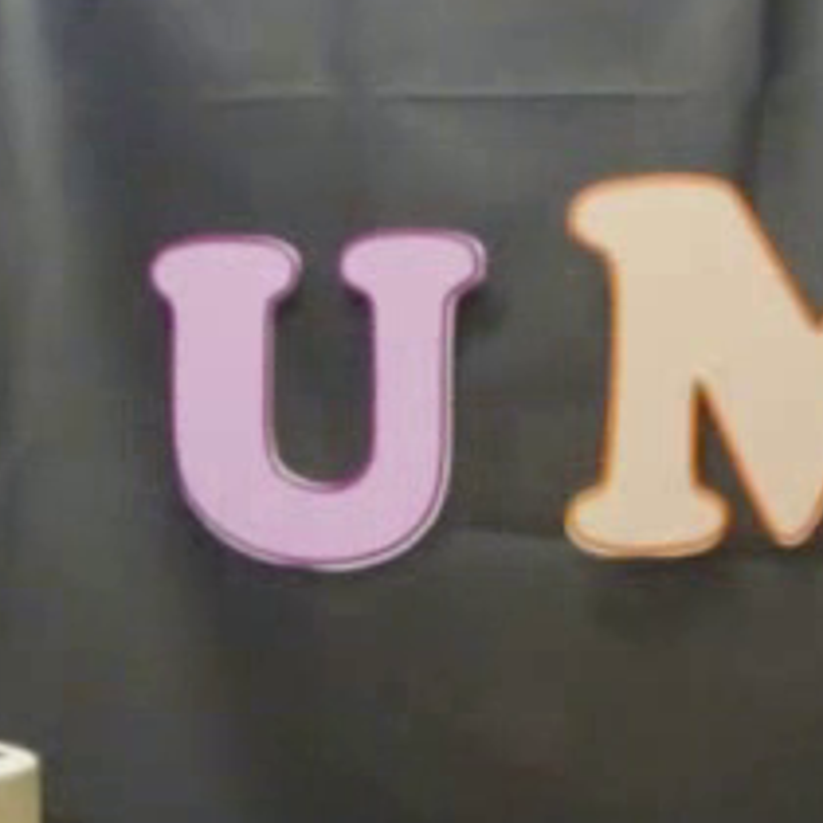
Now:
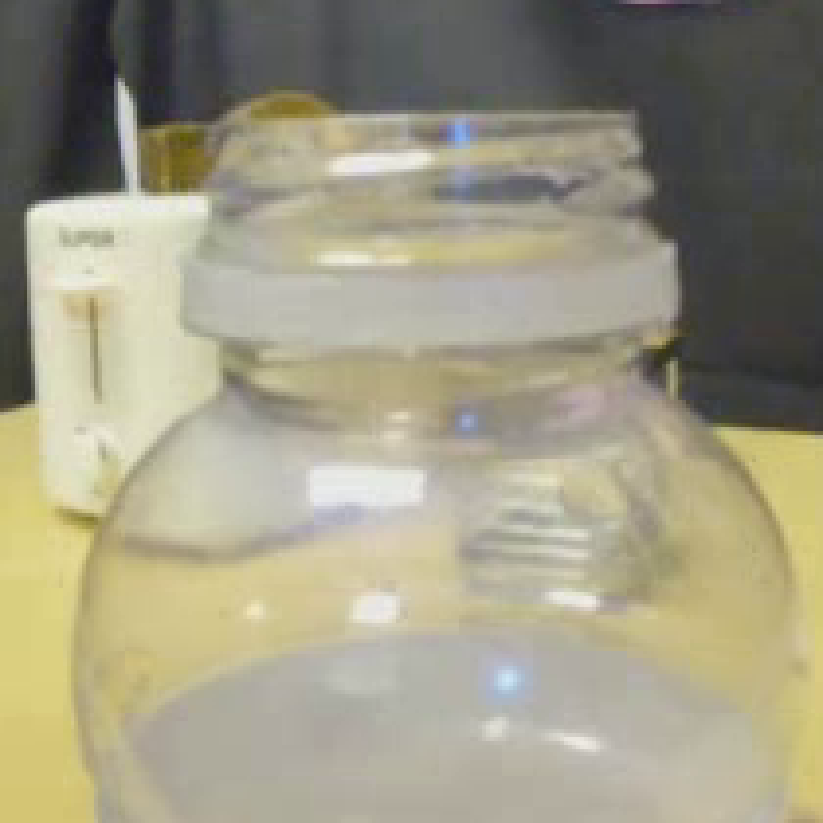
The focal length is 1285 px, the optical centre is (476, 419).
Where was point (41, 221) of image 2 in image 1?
out of view
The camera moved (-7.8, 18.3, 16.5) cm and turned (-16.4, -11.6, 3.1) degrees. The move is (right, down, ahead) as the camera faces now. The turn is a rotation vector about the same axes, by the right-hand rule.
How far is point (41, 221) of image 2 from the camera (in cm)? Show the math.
Same point in image 1: out of view, so can't triangulate
Depth: about 56.1 cm
